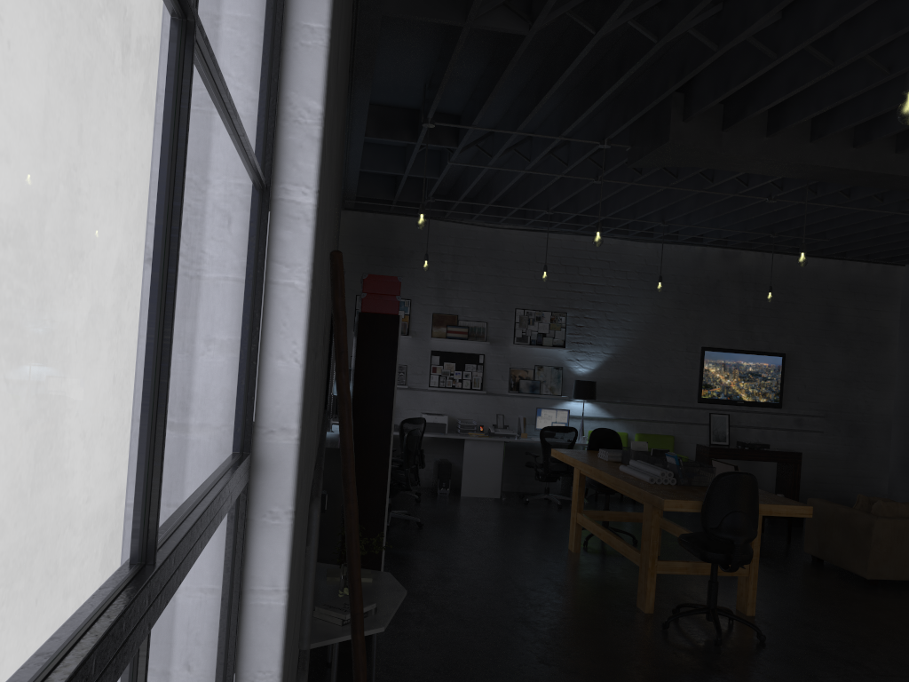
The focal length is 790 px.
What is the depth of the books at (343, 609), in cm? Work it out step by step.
Opposite edges: (313, 611), (375, 610)
Physical span ≈ 29.5 cm
Apparent span = √((375 - 313)² + (611 - 610)²) = 62 px
Distance from the camera = focal length × physical span / apparent span = 790 × 29.5 / 62 = 375.9 cm
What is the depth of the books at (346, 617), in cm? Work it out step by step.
Opposite edges: (313, 613), (375, 614)
Physical span ≈ 29.3 cm
Apparent span = √((375 - 313)² + (614 - 613)²) = 62 px
Distance from the camera = focal length × physical span / apparent span = 790 × 29.3 / 62 = 373.3 cm
